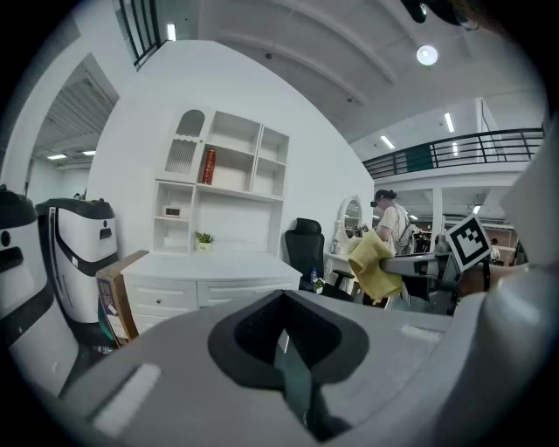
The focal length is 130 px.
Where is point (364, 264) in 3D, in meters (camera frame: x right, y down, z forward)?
(0.153, 0.073, 0.210)

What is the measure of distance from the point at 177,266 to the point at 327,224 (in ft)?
5.21

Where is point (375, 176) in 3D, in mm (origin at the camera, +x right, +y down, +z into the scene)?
(3105, -1577, 3644)

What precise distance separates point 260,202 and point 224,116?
83.2 cm

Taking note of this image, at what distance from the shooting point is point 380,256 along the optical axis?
8.17 inches

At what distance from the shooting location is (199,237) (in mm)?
966

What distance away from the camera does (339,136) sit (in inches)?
67.56

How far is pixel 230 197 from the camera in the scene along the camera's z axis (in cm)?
112.6

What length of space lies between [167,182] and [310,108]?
194.0 cm

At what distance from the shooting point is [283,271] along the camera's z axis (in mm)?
848

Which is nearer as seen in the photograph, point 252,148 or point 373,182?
point 252,148

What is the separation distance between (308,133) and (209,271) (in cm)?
179.3

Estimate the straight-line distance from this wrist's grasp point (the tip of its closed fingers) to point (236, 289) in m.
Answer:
0.67

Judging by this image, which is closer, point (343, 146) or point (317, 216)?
point (317, 216)

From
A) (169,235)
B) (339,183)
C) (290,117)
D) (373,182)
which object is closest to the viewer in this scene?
(169,235)

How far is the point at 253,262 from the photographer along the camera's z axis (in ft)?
3.09

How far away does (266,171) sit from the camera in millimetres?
1265

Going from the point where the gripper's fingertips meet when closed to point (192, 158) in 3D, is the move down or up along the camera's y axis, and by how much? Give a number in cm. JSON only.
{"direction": "up", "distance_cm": 50.7}

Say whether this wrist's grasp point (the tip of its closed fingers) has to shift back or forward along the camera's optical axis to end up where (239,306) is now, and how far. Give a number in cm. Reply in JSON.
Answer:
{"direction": "back", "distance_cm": 3.5}

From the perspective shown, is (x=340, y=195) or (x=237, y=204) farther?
(x=340, y=195)

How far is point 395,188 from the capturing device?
2.99 m

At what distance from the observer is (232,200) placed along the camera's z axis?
1.14 metres

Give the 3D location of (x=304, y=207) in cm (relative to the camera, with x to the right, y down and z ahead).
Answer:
(26.9, -19.6, 145.9)

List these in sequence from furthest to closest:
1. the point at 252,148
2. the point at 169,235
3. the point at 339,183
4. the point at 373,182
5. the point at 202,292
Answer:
the point at 373,182, the point at 339,183, the point at 252,148, the point at 169,235, the point at 202,292

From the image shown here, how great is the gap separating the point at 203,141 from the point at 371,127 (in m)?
4.75

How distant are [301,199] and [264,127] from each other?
2.661 feet

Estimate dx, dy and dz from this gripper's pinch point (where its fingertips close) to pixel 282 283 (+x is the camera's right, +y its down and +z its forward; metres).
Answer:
(0.005, 0.310, 0.664)
